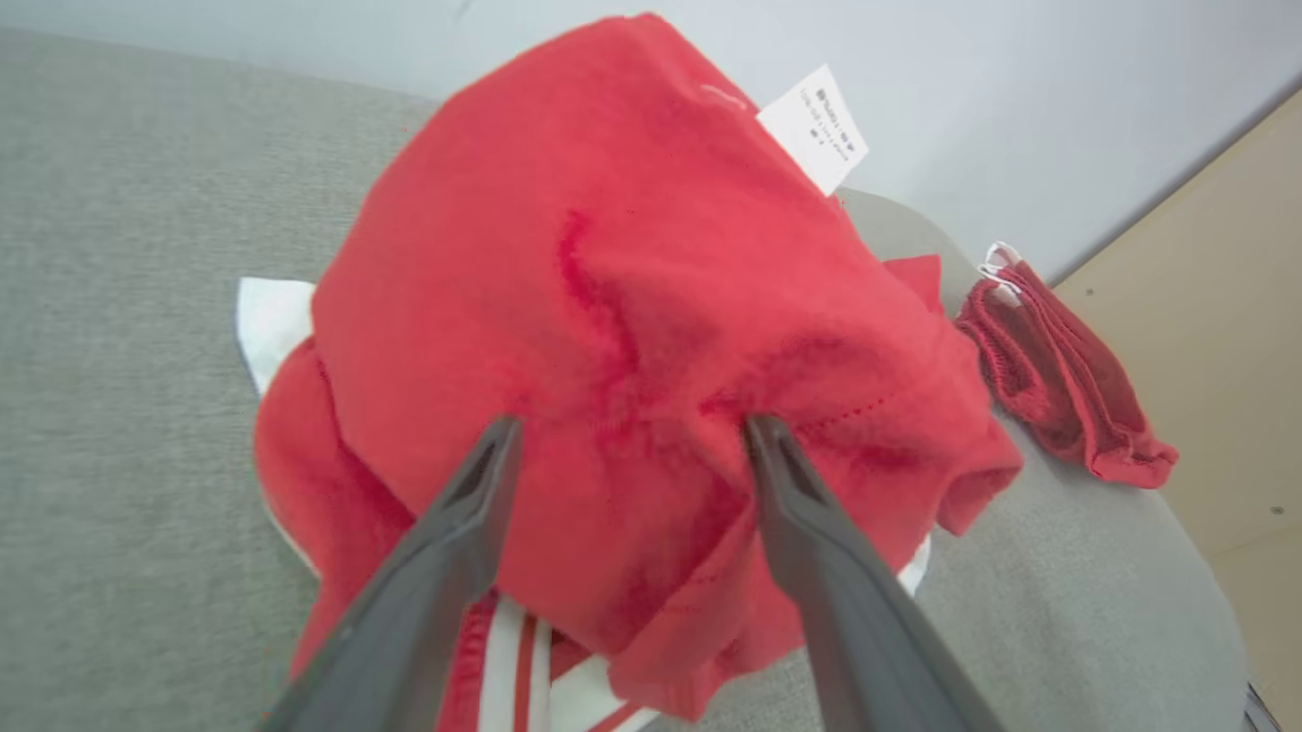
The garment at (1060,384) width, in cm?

For the garment at (1060,384), the width is 6.7 cm.

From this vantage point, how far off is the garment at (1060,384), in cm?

The distance between the lens and the garment at (1060,384) is 32.3 cm.

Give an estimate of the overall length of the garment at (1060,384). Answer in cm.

Lengthwise, the garment at (1060,384) comes in at around 17.0 cm.

